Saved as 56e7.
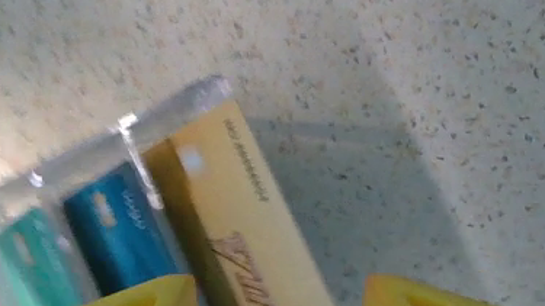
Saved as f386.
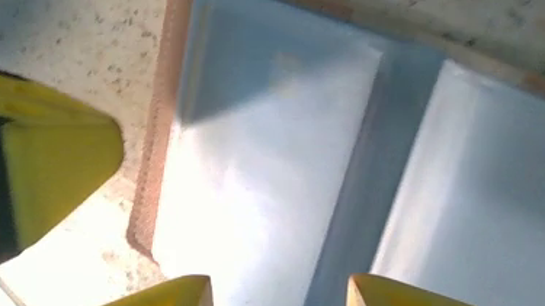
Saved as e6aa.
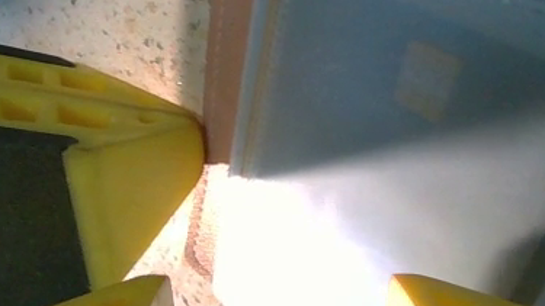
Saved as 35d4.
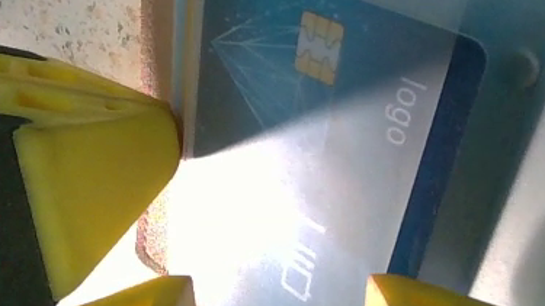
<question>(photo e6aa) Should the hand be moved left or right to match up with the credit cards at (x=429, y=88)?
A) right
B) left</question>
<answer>A</answer>
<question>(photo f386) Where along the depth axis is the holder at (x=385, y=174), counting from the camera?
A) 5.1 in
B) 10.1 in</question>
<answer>A</answer>
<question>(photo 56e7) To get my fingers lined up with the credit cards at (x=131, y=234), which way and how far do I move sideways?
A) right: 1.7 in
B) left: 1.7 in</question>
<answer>B</answer>
